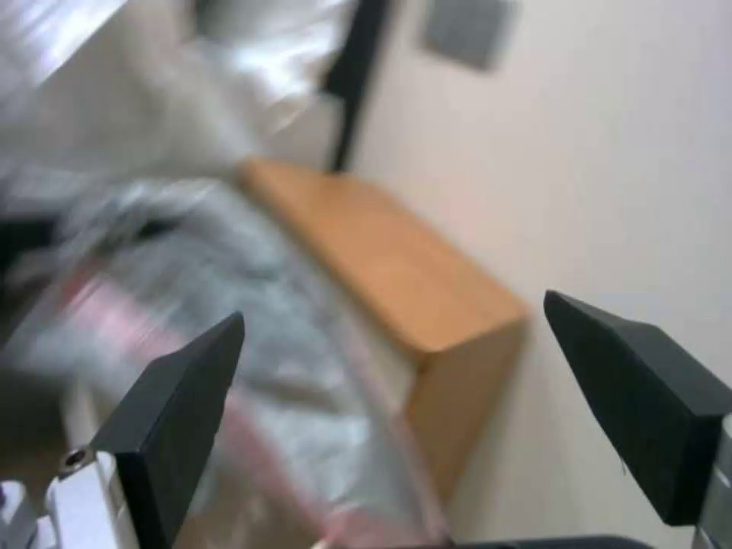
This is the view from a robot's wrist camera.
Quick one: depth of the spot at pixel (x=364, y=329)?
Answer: 0.439 m
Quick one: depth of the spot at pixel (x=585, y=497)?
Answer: 0.605 m
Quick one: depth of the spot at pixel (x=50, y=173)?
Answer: 0.428 m
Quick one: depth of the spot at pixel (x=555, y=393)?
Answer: 0.626 m
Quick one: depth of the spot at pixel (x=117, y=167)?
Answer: 0.465 m
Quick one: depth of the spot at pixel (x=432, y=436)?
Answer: 0.506 m
